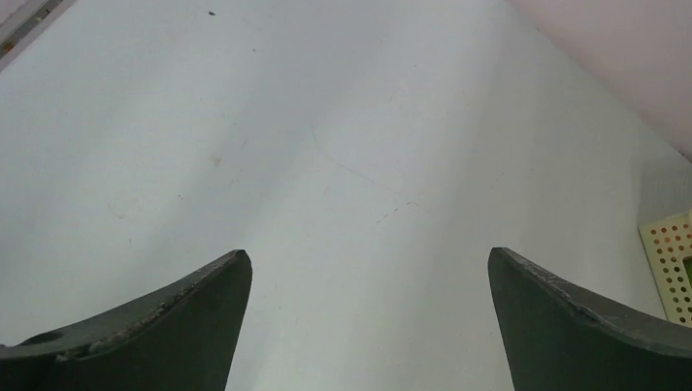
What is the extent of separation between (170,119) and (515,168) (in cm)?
41.9

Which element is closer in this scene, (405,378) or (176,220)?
(176,220)

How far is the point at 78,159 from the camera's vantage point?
0.35 m

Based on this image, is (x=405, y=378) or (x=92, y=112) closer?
(x=92, y=112)

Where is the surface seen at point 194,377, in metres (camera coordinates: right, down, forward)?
(-0.037, 0.045, 0.104)

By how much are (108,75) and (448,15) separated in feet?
1.40

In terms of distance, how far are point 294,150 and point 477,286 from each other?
256 mm

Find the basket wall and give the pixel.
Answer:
(677, 263)

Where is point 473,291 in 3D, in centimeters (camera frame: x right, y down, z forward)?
(14.6, 11.0, 46.8)

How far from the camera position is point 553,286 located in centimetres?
10.1

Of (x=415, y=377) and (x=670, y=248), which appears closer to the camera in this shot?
(x=415, y=377)

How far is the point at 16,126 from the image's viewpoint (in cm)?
34.0

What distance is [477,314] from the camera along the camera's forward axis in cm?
46.2

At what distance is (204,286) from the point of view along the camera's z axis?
11.0 centimetres

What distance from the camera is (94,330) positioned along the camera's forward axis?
0.257 ft

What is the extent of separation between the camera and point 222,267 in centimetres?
12.4

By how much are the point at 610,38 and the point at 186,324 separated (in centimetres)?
74.5

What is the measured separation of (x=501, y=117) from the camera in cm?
56.2
